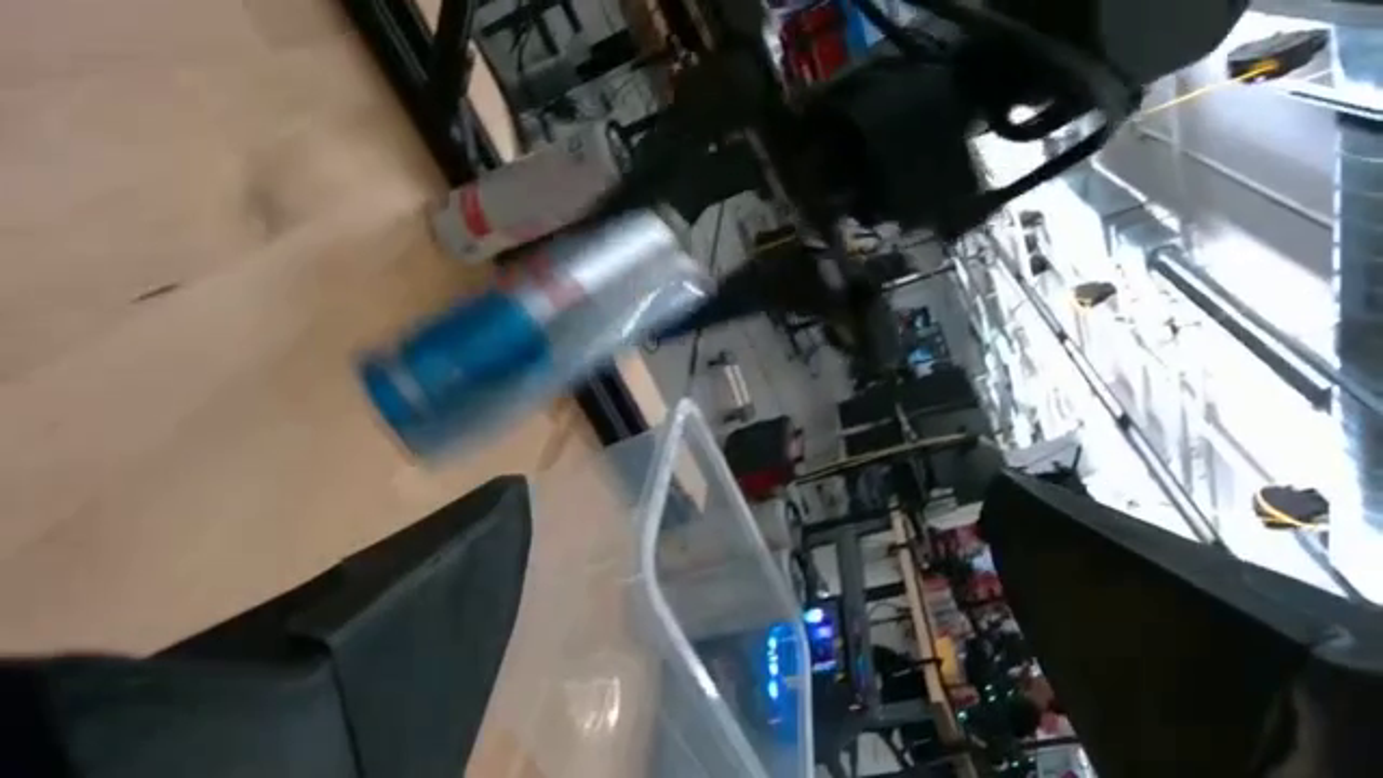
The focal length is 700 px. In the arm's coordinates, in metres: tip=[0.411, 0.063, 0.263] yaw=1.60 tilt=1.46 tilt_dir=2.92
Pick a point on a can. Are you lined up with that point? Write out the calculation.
Can: pixel (519, 325)
Going straight down, the gripper lands: left of the picture
Error right in the picture ≈ 0.020 m
Error up in the picture ≈ 0.142 m
Picture right, in the arm's axes = (cos(yaw), sin(yaw)) = (cos(1.60), sin(1.60)) = (-0.029, 1.000)
Picture up, in the arm's axes = (-sin(yaw), cos(yaw)) = (-1.000, -0.029)
Move = error right × picture right + error up × picture up = 0.020 × (-0.029, 1.000) + 0.142 × (-1.000, -0.029) = (-0.143, 0.016) m
New position = tip + move = (0.411, 0.063) + (-0.143, 0.016) = (0.268, 0.079) m
Length of the move = √((-0.143)² + 0.016²) = 0.144 m
Lined up (within 0.02 m)? 0.144 ≥ 0.02, so no
